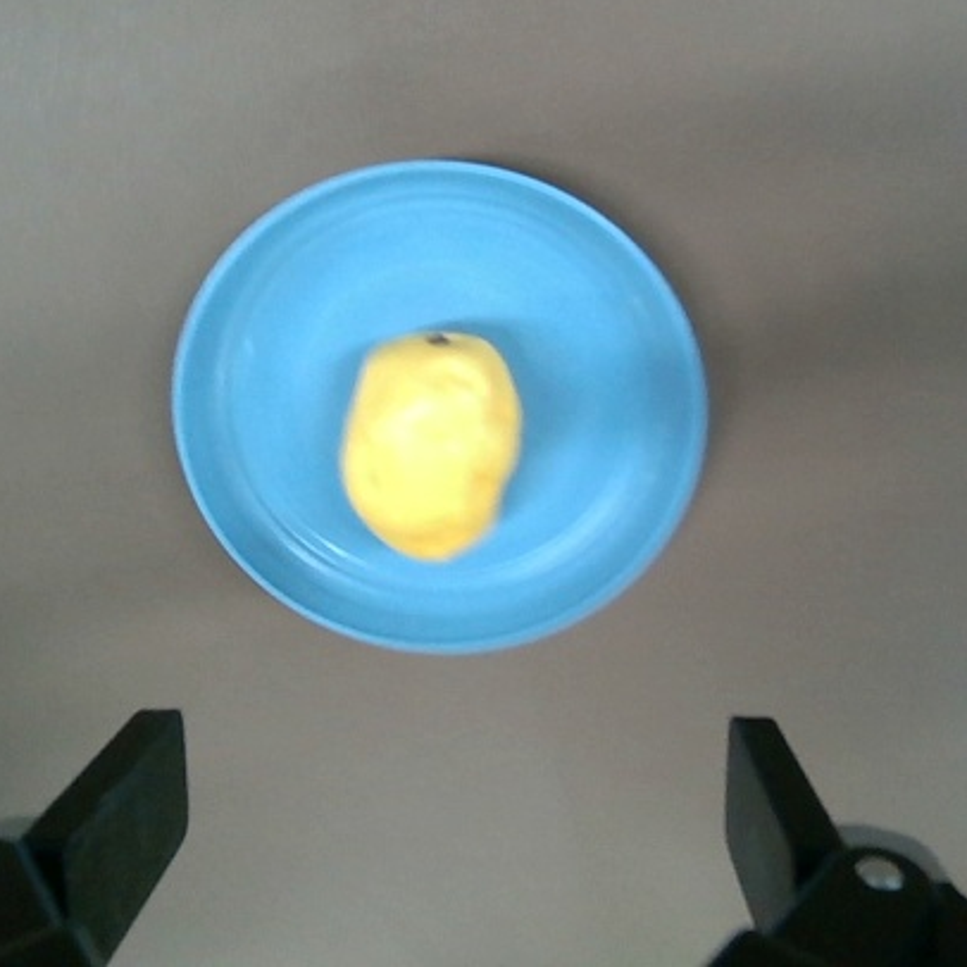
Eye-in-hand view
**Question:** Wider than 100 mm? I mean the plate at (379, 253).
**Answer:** yep

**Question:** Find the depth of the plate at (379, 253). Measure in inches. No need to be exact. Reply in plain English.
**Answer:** The camera sees the plate at (379, 253) at a depth of 14 in.

